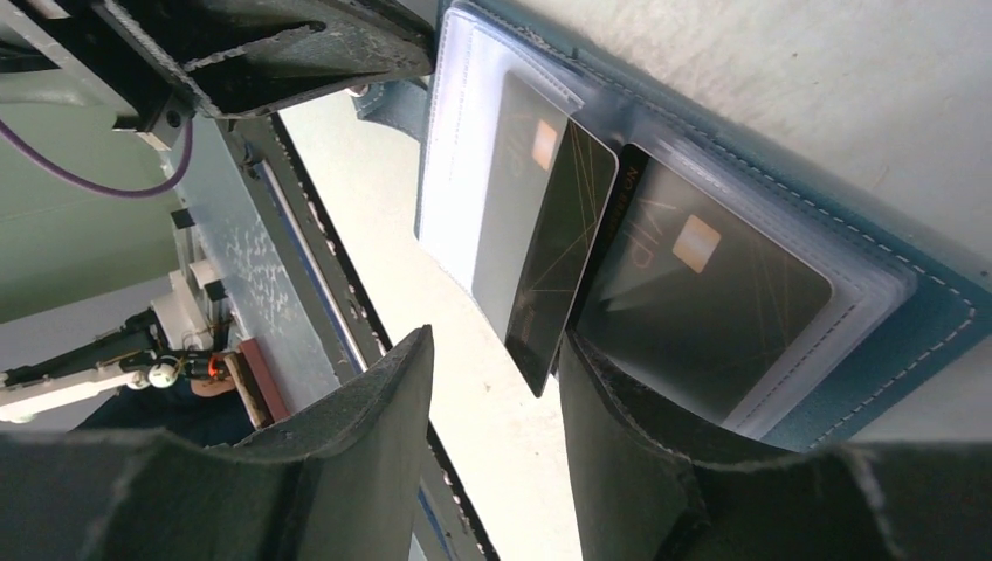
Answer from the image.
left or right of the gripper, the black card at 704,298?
right
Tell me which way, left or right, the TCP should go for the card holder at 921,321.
right
